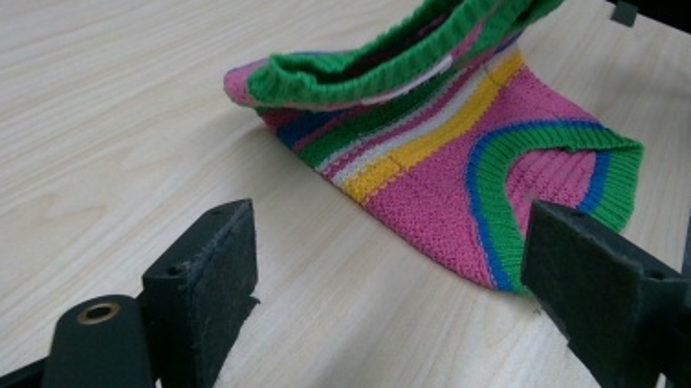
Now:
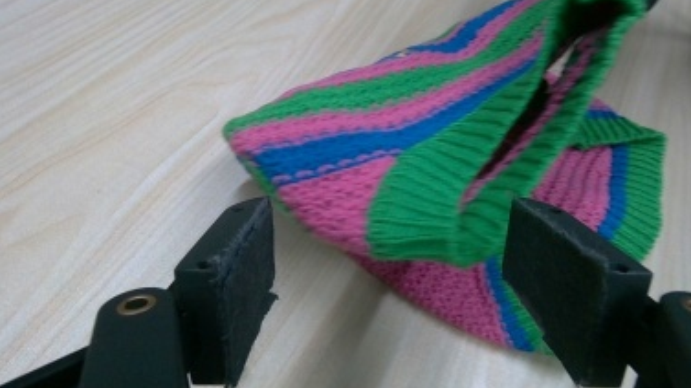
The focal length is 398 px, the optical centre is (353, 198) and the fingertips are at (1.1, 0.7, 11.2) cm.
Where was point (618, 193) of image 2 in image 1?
[598, 184]
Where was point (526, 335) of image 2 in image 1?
[508, 278]
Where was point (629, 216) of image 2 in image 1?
[605, 200]
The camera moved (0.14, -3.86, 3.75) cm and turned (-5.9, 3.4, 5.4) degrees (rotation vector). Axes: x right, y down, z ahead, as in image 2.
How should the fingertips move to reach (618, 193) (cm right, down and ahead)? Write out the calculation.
Match in image 1: (598, 184)
Lens distortion: small
Corrected for the turn = (598, 184) rotated by (5.9, -3.4, -5.4) degrees = (565, 122)
Shift in y = 122 - 193 = -71 px
Pixels from centre = 122 - 198 = -76 px
Depth = (focal length * move down - pixels from centre * move ahead) / shift = (398 * (-3.86) - (-76) * 3.75) / (-71) = (-1536.28 - (-285)) / (-71) = -1251.28 / (-71) = 17.6 cm
Right of the camera = (x - centre x) * depth / focal length = (618 - 353) * 17.6 / 398 = 11.7 cm
Down from the camera = (y - centre y) * depth / focal length = (193 - 198) * 17.6 / 398 = -0.2 cm
From the fingertips = (right, down, depth) - fingertips = (11.7, -0.2, 17.6) - (1.1, 0.7, 11.2) = (10.6, -0.9, 6.4) cm
If I closed now, would that point be between the fingertips? no
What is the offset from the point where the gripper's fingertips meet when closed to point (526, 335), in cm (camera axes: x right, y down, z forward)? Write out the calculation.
Match in image 1: (508, 278)
Lens distortion: small
Corrected for the turn = (508, 278) rotated by (5.9, -3.4, -5.4) degrees = (484, 222)
Shift in y = 222 - 335 = -113 px
Pixels from centre = 222 - 198 = 24 px
Depth = (focal length * move down - pixels from centre * move ahead) / shift = (398 * (-3.86) - 24 * 3.75) / (-113) = (-1536.28 - 90) / (-113) = -1626.28 / (-113) = 14.4 cm
Right of the camera = (x - centre x) * depth / focal length = (526 - 353) * 14.4 / 398 = 6.3 cm
Down from the camera = (y - centre y) * depth / focal length = (335 - 198) * 14.4 / 398 = 5.0 cm
From the fingertips = (right, down, depth) - fingertips = (6.3, 5.0, 14.4) - (1.1, 0.7, 11.2) = (5.2, 4.3, 3.2) cm
If I closed now, would that point be between the fingertips? no
